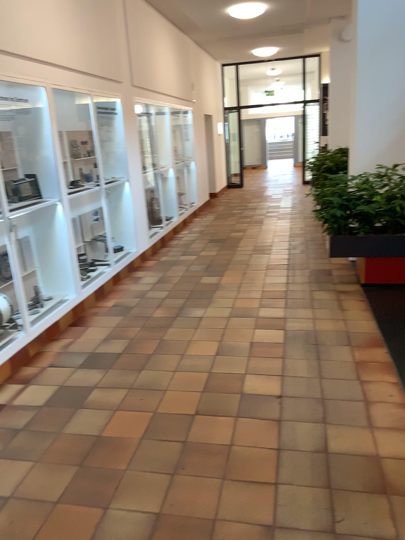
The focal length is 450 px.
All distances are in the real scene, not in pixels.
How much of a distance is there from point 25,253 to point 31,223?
34 centimetres

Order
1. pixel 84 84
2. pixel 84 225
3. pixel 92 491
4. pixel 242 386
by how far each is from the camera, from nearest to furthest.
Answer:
pixel 92 491, pixel 242 386, pixel 84 84, pixel 84 225

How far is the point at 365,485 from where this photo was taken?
209cm

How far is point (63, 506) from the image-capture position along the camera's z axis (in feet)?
6.86

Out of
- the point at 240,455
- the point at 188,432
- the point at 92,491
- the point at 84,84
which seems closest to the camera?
the point at 92,491

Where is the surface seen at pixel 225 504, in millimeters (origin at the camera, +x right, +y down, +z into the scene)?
(110, 1091, 2039)

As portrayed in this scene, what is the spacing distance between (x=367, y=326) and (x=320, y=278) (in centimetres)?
119

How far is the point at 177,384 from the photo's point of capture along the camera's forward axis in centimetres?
306

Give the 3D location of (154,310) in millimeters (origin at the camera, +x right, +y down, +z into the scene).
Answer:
(-469, 454, 4422)

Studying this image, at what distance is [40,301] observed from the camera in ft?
13.6

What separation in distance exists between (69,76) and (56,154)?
0.74 m

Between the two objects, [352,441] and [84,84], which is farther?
[84,84]

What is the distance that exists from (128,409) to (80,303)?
203 centimetres

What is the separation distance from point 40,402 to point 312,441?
173 centimetres

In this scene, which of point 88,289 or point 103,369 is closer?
point 103,369

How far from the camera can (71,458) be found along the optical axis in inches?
94.7

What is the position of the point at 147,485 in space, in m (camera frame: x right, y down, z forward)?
(-0.26, 1.08, 2.18)

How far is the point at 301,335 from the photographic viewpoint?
11.9ft

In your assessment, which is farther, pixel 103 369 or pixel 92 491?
pixel 103 369

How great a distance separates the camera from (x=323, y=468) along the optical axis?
2.21m

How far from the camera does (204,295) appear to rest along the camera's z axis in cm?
470

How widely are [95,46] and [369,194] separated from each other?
320 cm

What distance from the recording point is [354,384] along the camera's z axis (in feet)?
9.55
